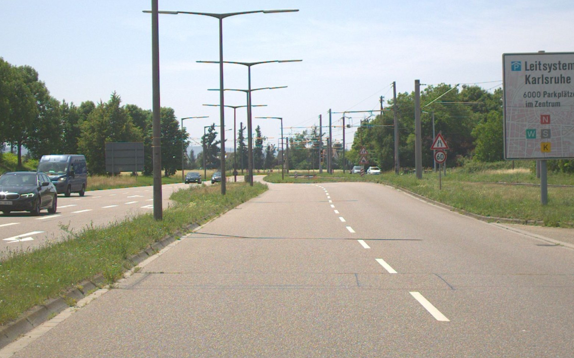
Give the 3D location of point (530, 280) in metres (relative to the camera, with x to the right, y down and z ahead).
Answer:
(3.44, 1.43, 17.85)

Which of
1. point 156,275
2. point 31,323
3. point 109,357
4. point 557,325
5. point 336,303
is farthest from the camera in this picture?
point 156,275

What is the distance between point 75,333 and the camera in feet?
39.2

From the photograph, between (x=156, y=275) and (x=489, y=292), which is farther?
(x=156, y=275)

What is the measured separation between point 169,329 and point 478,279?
22.5 feet

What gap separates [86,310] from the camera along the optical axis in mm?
13641

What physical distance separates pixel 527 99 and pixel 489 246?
43.0 feet

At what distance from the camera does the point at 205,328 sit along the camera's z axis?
484 inches

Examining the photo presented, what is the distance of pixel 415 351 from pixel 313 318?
2.52 metres

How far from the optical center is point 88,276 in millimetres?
15687

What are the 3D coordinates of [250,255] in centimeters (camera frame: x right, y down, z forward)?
(-65, 136, 2250)

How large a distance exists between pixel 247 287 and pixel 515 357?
649cm

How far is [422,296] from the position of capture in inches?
607

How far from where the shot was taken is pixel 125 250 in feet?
65.9

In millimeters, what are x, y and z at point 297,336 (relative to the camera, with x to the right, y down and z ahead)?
(98, 1441, 11634)

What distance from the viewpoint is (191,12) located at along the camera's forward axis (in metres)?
60.0

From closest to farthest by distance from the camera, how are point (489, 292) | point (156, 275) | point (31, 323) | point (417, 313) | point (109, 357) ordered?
point (109, 357), point (31, 323), point (417, 313), point (489, 292), point (156, 275)

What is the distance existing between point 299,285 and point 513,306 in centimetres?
351

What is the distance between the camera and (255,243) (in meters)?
26.2

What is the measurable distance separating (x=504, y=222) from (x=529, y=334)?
23927 mm

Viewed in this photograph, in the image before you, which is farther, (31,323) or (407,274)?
(407,274)

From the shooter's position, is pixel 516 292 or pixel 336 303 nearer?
pixel 336 303

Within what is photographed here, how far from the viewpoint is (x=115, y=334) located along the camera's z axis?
11.7m
